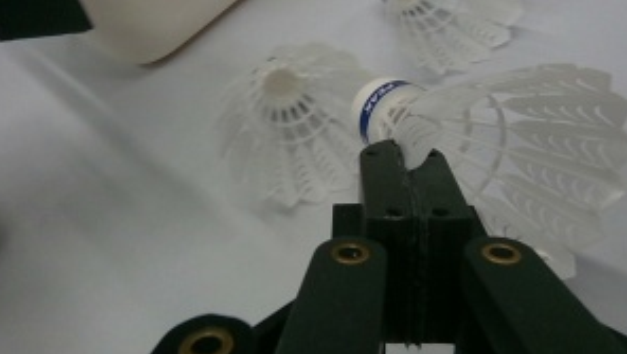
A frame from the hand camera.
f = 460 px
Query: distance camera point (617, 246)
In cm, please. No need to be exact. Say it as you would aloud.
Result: Thirteen centimetres
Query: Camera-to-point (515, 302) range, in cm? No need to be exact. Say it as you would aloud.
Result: Six centimetres
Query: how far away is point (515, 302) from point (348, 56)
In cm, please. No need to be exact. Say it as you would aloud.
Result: Sixteen centimetres
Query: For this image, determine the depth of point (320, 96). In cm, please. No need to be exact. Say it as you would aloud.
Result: Nineteen centimetres
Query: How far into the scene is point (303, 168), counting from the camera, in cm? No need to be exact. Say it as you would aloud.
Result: Nineteen centimetres
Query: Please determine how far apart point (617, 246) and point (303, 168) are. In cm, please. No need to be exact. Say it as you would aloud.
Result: Twelve centimetres
